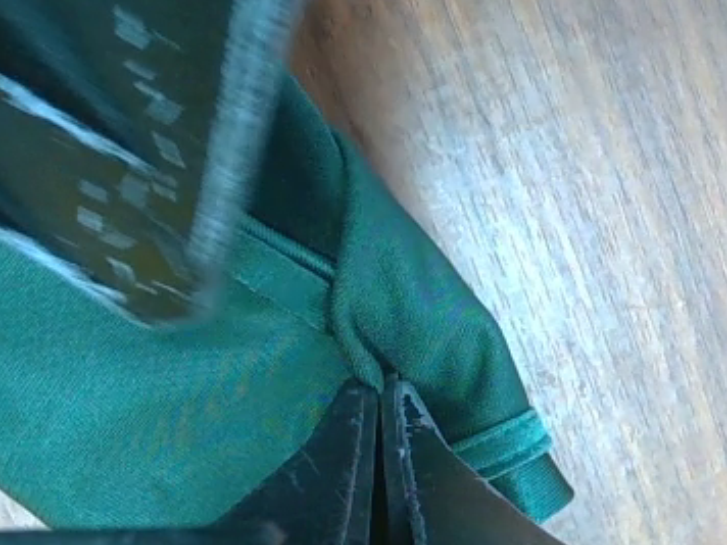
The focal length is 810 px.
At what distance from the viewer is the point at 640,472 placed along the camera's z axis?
0.533 ft

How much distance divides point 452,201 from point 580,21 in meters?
0.041

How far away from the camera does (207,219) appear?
99 millimetres

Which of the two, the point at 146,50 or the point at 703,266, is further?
the point at 703,266

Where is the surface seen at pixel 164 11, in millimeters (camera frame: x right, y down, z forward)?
(-18, -23, 73)

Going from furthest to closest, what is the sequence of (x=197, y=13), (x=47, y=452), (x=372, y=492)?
(x=47, y=452)
(x=372, y=492)
(x=197, y=13)

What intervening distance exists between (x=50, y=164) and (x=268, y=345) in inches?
2.36

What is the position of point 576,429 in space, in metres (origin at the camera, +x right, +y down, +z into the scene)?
(0.043, 0.032, 0.161)

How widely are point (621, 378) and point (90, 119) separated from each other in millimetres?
116

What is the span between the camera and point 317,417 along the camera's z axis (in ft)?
0.481

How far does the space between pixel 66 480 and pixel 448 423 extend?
70mm

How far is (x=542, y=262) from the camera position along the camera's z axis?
0.156 metres

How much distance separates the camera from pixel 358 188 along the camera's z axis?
5.61 inches

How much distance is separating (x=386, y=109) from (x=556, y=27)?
0.035 meters

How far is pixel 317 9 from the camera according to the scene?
0.484ft

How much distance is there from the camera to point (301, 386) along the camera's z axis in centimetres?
14.5

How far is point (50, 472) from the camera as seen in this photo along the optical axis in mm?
144

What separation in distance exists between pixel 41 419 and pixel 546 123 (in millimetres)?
106

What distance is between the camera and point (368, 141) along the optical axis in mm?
151

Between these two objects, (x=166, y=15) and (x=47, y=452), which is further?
(x=47, y=452)

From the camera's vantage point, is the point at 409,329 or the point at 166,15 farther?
the point at 409,329

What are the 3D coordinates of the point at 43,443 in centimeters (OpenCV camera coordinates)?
(-5.7, 3.0, 14.3)

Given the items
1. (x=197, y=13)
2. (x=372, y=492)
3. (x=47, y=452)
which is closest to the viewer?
(x=197, y=13)
